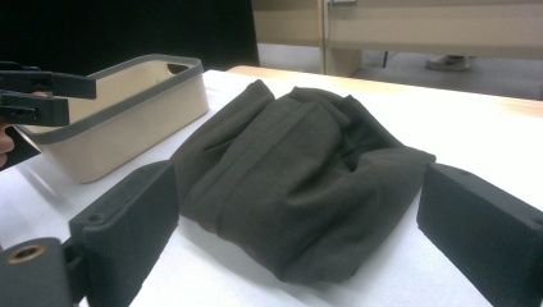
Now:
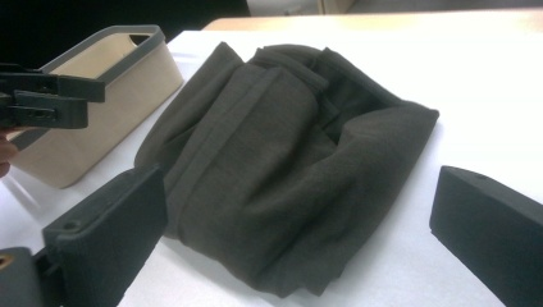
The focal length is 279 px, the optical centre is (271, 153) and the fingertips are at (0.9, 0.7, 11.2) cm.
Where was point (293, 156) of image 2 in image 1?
[321, 171]
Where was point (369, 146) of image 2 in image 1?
[385, 169]
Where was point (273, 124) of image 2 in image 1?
[307, 143]
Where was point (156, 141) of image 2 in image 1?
[193, 148]
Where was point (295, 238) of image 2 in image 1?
[322, 233]
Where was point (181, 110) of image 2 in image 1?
[217, 127]
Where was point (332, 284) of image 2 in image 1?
[346, 282]
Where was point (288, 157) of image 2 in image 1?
[318, 170]
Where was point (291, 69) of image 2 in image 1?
[323, 105]
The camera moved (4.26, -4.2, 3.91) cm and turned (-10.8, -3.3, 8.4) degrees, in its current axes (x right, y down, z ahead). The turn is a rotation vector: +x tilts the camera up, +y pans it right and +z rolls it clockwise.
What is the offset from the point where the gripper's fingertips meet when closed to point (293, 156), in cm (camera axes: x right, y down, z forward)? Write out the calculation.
Same point in image 1: (321, 171)
Lens distortion: small
Corrected for the turn = (321, 171) rotated by (10.8, 3.3, -8.4) degrees = (336, 109)
Disparity in y = 109 - 156 = -47 px
Pixels from centre = 109 - 153 = -44 px
Depth = (focal length * move down - pixels from centre * move ahead) / disparity = (279 * (-4.2) - (-44) * 3.91) / (-47) = (-1171.8 - (-172.04)) / (-47) = -999.76 / (-47) = 21.3 cm
Right of the camera = (x - centre x) * depth / focal length = (293 - 271) * 21.3 / 279 = 1.7 cm
Down from the camera = (y - centre y) * depth / focal length = (156 - 153) * 21.3 / 279 = 0.2 cm
From the fingertips = (right, down, depth) - fingertips = (1.7, 0.2, 21.3) - (0.9, 0.7, 11.2) = (0.8, -0.5, 10.1) cm
Between the fingers? no
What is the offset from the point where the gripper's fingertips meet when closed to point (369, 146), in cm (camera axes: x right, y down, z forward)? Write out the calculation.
Same point in image 1: (385, 169)
Lens distortion: small
Corrected for the turn = (385, 169) rotated by (10.8, 3.3, -8.4) degrees = (403, 97)
Disparity in y = 97 - 146 = -49 px
Pixels from centre = 97 - 153 = -56 px
Depth = (focal length * move down - pixels from centre * move ahead) / disparity = (279 * (-4.2) - (-56) * 3.91) / (-49) = (-1171.8 - (-218.96)) / (-49) = -952.84 / (-49) = 19.4 cm
Right of the camera = (x - centre x) * depth / focal length = (369 - 271) * 19.4 / 279 = 6.8 cm
Down from the camera = (y - centre y) * depth / focal length = (146 - 153) * 19.4 / 279 = -0.5 cm
From the fingertips = (right, down, depth) - fingertips = (6.8, -0.5, 19.4) - (0.9, 0.7, 11.2) = (5.9, -1.2, 8.2) cm
Between the fingers? no
